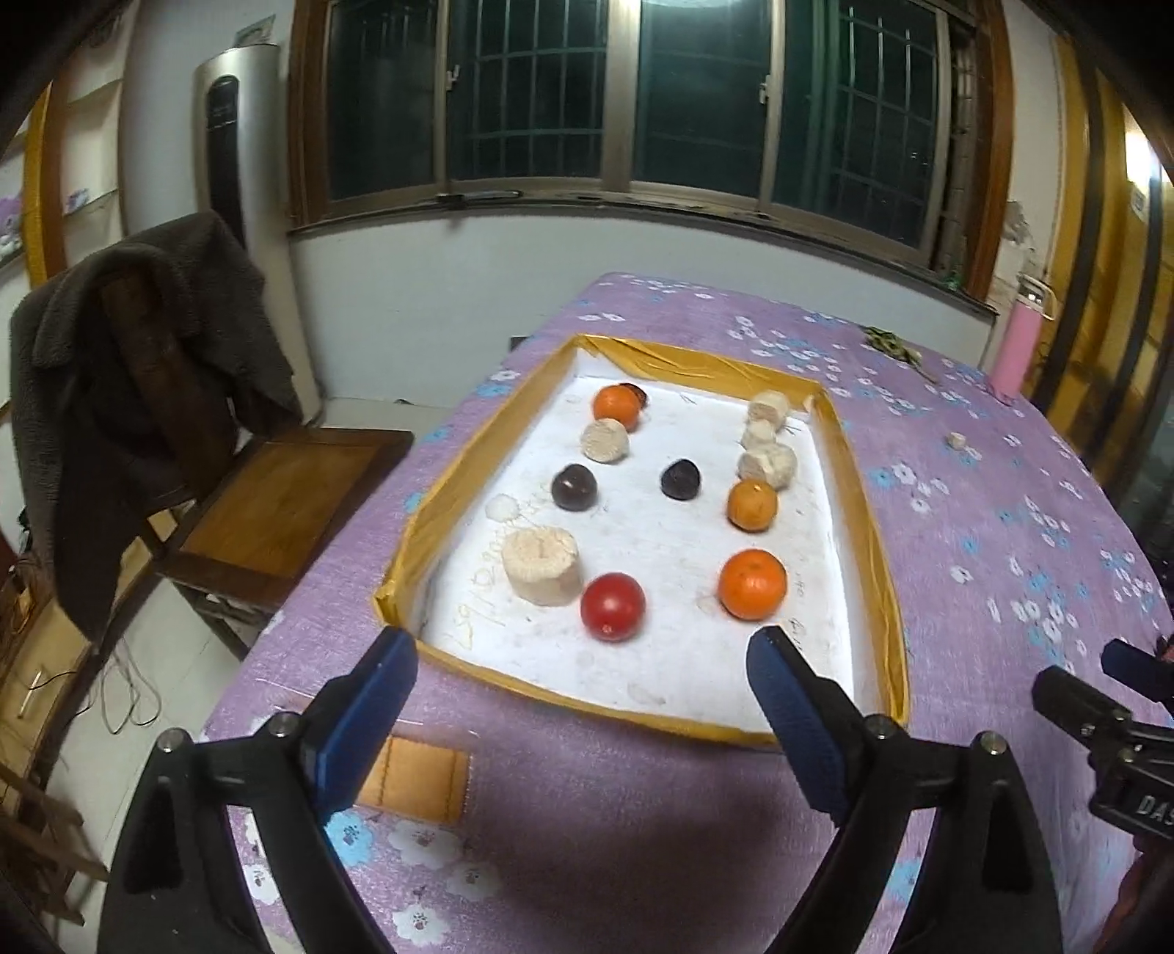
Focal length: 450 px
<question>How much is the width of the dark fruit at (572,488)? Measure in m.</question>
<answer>0.026 meters</answer>
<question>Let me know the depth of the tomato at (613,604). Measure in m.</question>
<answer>0.185 meters</answer>
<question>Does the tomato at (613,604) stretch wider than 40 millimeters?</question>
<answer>no</answer>
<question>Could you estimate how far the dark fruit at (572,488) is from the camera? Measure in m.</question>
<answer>0.254 meters</answer>
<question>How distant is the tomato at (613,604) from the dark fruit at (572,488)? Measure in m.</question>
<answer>0.088 meters</answer>
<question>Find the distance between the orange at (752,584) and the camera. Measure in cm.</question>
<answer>19.3 centimeters</answer>
